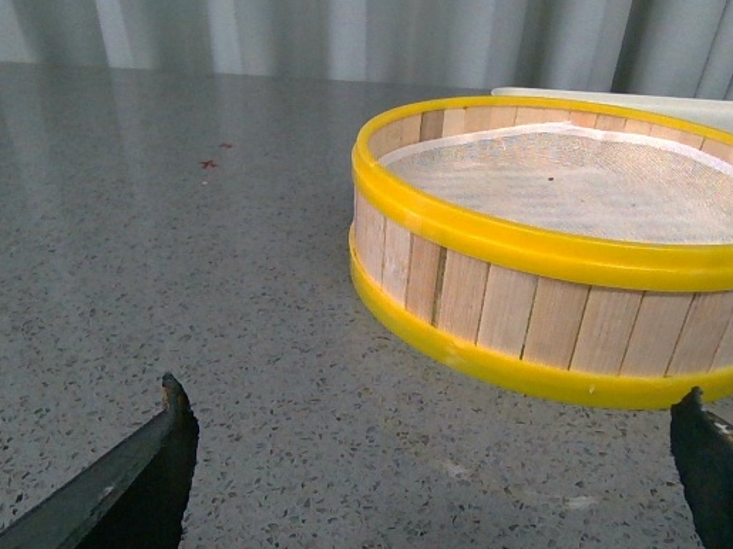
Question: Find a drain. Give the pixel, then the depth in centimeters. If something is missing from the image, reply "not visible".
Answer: not visible

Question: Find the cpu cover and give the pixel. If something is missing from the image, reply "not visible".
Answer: not visible

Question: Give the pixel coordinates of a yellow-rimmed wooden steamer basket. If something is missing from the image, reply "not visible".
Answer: (585, 243)

